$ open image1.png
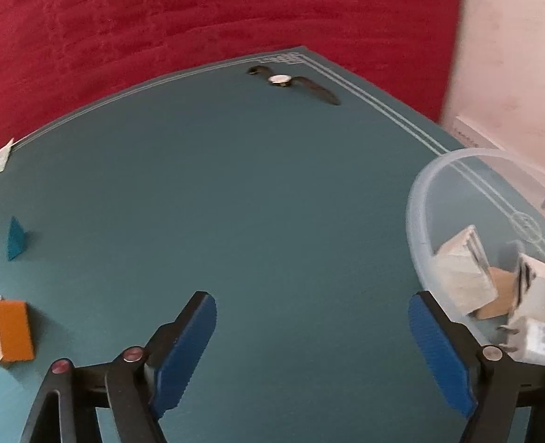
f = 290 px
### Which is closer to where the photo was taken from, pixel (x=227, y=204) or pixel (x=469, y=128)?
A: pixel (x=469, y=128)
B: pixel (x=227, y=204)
B

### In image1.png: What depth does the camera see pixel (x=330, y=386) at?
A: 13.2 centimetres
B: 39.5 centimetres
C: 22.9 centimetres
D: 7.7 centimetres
A

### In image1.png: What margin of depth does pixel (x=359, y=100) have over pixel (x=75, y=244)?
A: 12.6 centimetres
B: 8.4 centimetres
A

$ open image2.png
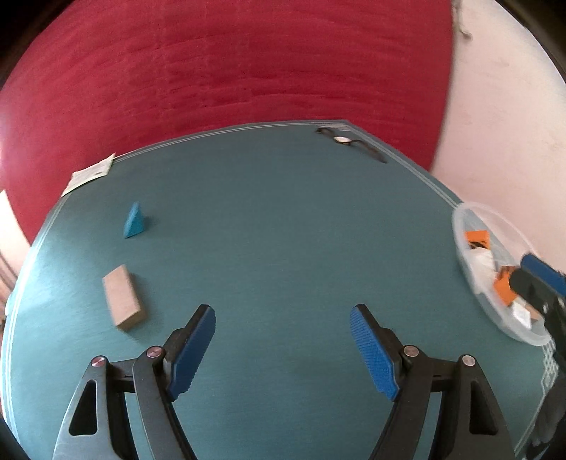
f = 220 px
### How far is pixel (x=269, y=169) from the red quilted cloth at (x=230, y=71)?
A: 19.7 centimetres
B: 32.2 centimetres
B

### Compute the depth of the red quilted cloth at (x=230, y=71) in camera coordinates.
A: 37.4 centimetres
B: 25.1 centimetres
A

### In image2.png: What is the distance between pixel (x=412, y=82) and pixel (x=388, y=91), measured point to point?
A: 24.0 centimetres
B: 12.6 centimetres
B

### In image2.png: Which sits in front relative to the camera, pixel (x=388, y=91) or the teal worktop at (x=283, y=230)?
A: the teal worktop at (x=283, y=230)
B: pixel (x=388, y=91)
A

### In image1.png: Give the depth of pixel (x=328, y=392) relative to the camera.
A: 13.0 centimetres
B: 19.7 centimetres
A

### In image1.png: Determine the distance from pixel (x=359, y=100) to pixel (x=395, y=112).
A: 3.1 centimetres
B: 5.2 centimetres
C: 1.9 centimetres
B

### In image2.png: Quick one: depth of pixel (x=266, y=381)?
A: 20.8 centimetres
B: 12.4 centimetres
B

